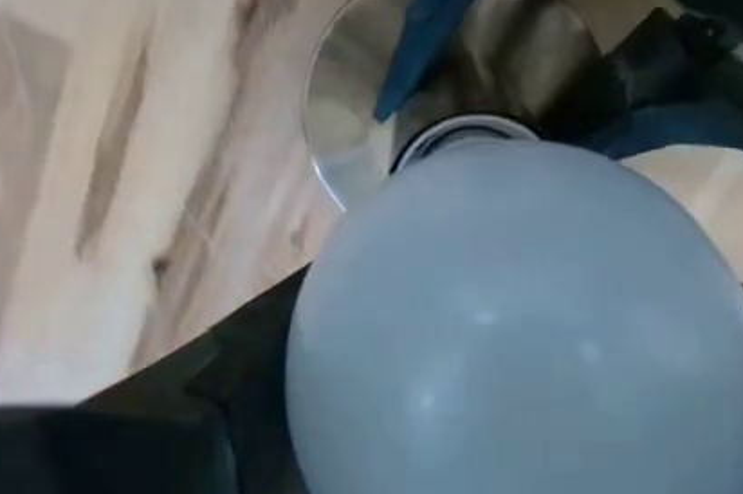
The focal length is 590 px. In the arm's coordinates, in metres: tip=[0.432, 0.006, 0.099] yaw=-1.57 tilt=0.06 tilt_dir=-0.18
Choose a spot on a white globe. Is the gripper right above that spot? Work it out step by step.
White globe: pixel (529, 370)
Spot straight below the gripper: (489, 287)
Offset right in the picture ≈ 0.000 m
Offset up in the picture ≈ 0.014 m (measured parallel to the ground, though from here the point appears below the landing spot)
Picture right, in the arm's axes = (cos(yaw), sin(yaw)) = (cos(-1.57), sin(-1.57)) = (0.001, -1.000)
Picture up, in the arm's axes = (-sin(yaw), cos(yaw)) = (1.000, 0.001)
Move = offset right × picture right + offset up × picture up = 0.000 × (0.001, -1.000) + 0.014 × (1.000, 0.001) = (0.014, 0.000) m
Target = tip + move = (0.432, 0.006) + (0.014, 0.000) = (0.446, 0.006) m
Length of the move = √(0.014² + 0.000²) = 0.014 m
Lined up (within 0.02 m)? 0.014 < 0.02, so yes
